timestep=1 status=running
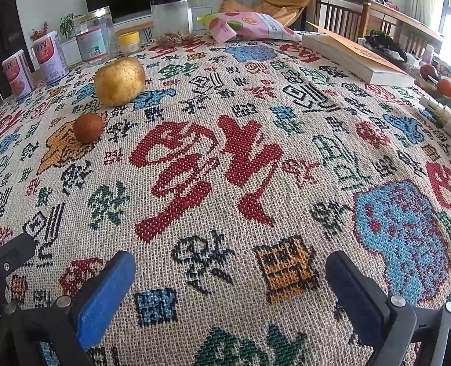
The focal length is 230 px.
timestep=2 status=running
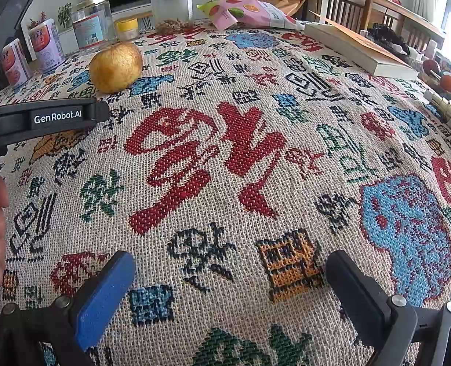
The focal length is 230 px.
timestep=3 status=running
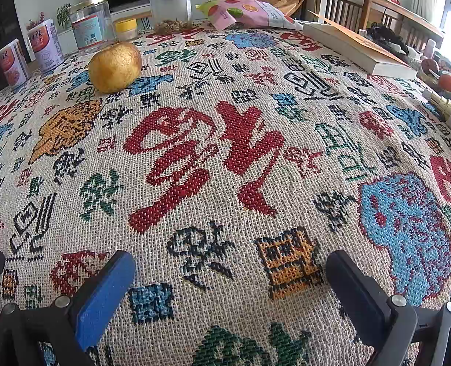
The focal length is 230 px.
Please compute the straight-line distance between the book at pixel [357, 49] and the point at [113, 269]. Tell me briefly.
About 0.403 metres apart.
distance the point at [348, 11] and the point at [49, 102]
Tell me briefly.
About 2.144 metres.
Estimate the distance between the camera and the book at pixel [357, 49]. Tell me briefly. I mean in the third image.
Maybe 0.266 metres.
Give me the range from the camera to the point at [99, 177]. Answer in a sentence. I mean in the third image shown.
It's roughly 0.147 metres from the lens.
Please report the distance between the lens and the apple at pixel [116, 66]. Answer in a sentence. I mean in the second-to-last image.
I'd say 0.197 metres.
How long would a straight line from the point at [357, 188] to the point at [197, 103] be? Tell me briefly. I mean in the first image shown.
roughly 0.169 metres
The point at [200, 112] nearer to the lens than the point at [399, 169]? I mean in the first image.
No.
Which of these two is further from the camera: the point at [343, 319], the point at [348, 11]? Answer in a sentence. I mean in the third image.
It would be the point at [348, 11].
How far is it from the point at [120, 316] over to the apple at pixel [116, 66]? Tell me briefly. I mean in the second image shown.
Somewhere around 0.228 metres.
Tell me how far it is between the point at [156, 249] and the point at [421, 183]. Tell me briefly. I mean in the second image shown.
Looks like 0.203 metres.
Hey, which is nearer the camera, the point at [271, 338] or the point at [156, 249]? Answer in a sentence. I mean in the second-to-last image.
The point at [271, 338] is in front.
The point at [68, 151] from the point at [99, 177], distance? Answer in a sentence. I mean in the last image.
My estimate is 0.061 metres.
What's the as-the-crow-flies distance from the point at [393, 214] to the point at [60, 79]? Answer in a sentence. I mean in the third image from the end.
That's roughly 0.611 metres.
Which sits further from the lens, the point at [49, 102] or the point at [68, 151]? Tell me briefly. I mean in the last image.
the point at [49, 102]
